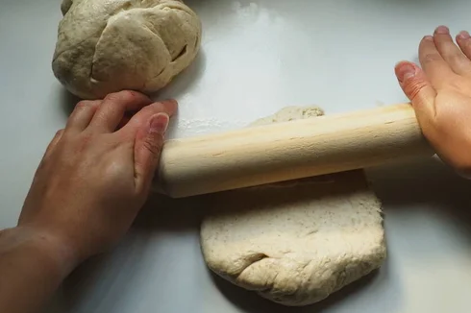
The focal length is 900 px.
From the dough piece under rolling pin at pixel column 296, row 233 to pixel column 403, row 211 it is 0.10 meters.
In camera coordinates, the dough piece under rolling pin at pixel column 296, row 233 has a depth of 0.75 meters.
Relative to the camera, the wooden rolling pin at pixel column 288, row 150 sits at a depth of 0.75 meters.
As far as I can tell, pixel column 352, row 269 is 0.74 meters from the camera.
